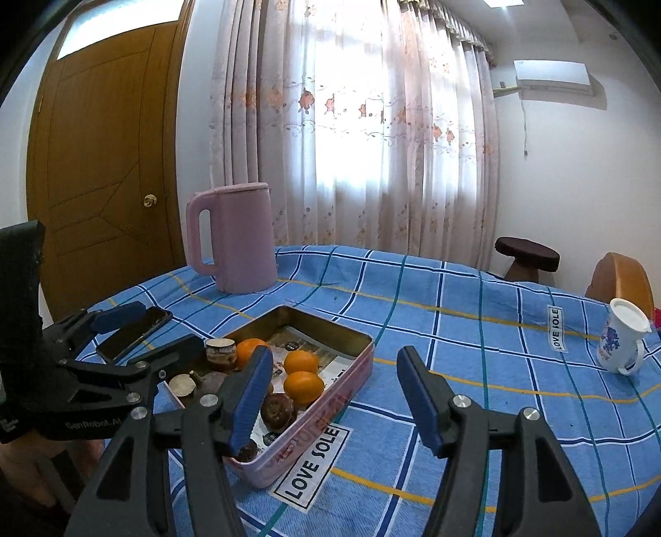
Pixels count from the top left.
### Check whether the camera can see a pink kettle.
yes

### Looking at this photo, is the surface at (425, 188) or the pink metal tin seen at (331, 407) farther from where the picture was taken? Not visible? Then just say "NOT_FOUND".
The surface at (425, 188) lies farther out.

### Please report the distance between the lens and the dark brown round fruit seen at (279, 411). Not visible? Then just say "NOT_FOUND".
Around 20.4 centimeters.

### From the surface at (450, 103), how far is the surface at (344, 239)?
Estimated: 138.2 centimeters.

